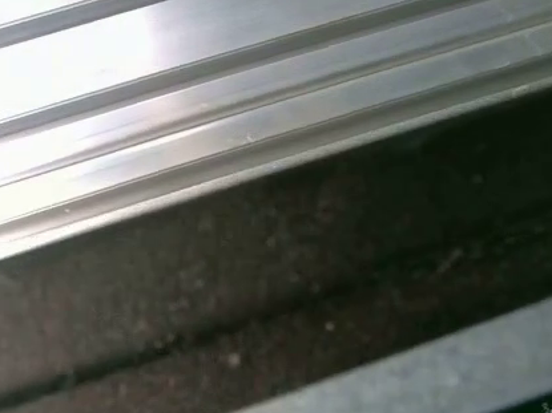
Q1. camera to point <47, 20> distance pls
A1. Roughly 21.9 cm.

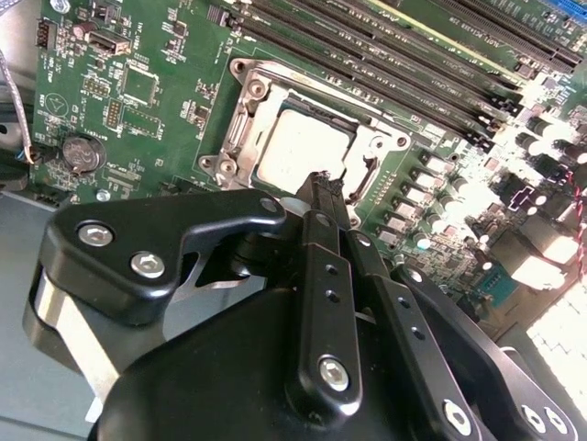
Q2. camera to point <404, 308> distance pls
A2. Roughly 9.1 cm.

